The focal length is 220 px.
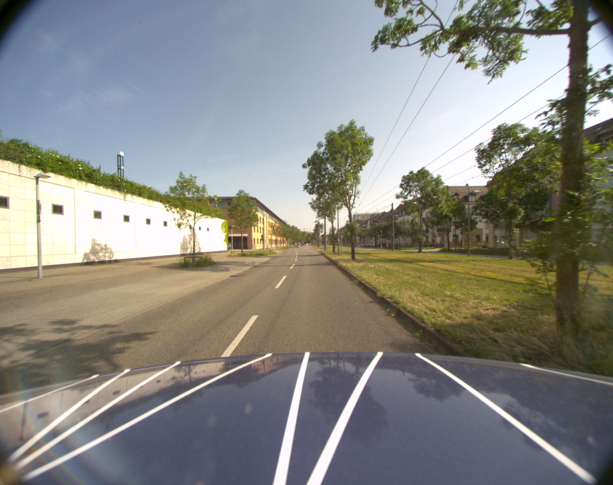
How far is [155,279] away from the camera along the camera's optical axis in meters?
10.3

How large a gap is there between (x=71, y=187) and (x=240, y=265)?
1151 cm

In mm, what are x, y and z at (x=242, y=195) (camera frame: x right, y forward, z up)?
(-8410, 27660, 6332)

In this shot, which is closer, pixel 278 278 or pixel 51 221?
pixel 278 278

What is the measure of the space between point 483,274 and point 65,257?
22855mm

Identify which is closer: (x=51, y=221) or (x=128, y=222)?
(x=51, y=221)

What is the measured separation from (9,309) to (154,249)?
1676cm

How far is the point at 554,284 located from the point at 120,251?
23086 millimetres

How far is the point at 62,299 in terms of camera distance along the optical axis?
669 cm

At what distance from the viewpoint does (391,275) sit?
935 cm

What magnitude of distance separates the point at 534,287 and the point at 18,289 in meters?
17.5

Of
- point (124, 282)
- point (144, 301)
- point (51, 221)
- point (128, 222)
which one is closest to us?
point (144, 301)

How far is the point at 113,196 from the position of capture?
54.4 ft

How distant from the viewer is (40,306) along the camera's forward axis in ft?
19.5

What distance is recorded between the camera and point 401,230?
57119mm

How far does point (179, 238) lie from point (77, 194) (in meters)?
11.2

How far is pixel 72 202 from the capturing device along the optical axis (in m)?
13.8

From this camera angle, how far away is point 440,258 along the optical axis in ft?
60.2

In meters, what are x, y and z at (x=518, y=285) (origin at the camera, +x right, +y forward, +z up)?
(6.74, 6.88, -1.29)

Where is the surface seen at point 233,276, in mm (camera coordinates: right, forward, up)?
(-4088, 11810, -1707)

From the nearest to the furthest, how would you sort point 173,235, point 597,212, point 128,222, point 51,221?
point 597,212 < point 51,221 < point 128,222 < point 173,235

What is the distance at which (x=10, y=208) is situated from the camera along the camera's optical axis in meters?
10.9

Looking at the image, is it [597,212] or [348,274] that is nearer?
[597,212]
